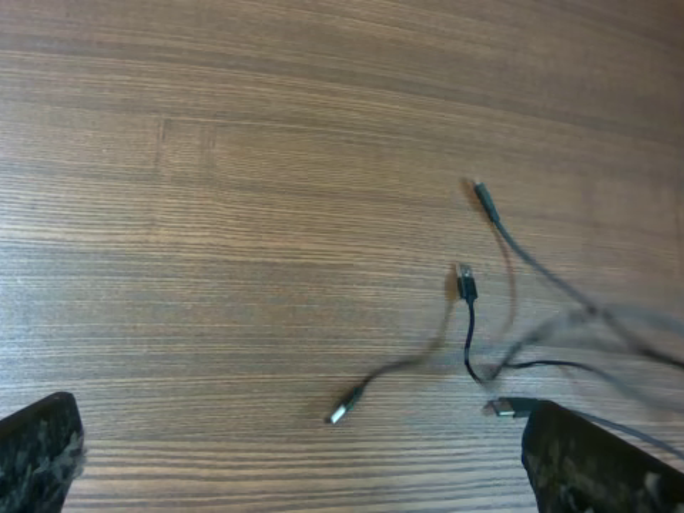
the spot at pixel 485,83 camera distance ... 0.433 m.
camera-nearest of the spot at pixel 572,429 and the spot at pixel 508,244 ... The spot at pixel 572,429.
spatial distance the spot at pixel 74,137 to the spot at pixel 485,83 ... 0.349 m.
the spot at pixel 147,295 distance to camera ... 0.299 m.
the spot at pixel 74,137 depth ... 0.306 m.
